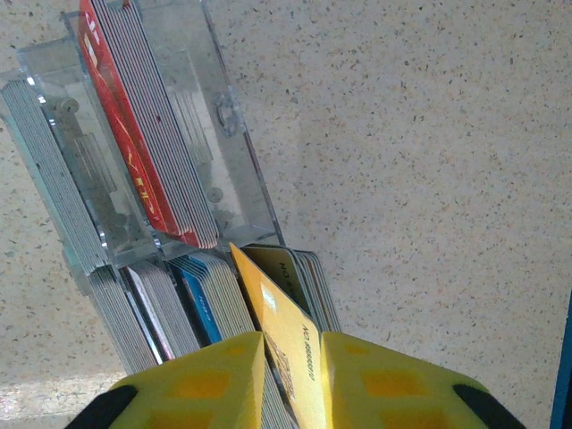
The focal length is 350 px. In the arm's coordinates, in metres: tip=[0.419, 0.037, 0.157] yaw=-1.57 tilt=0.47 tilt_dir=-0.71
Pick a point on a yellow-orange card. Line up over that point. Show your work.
Yellow-orange card: pixel (290, 332)
Going straight down, the gripper lands at: (270, 317)
Gap right in the image ≈ 0.005 m
Gap up in the image ≈ -0.003 m
Image right, in the arm's axes = (cos(yaw), sin(yaw)) = (cos(-1.57), sin(-1.57)) = (0.001, -1.000)
Image up, in the arm's axes = (-sin(yaw), cos(yaw)) = (1.000, 0.001)
Move = gap right × image right + gap up × image up = 0.005 × (0.001, -1.000) + (-0.003) × (1.000, 0.001) = (-0.003, -0.005) m
Goal = tip + move = (0.419, 0.037) + (-0.003, -0.005) = (0.416, 0.032) m
Length of the move = √((-0.003)² + (-0.005)²) = 0.006 m
Lined up before moving (within 0.02 m)? 0.006 < 0.02, so yes
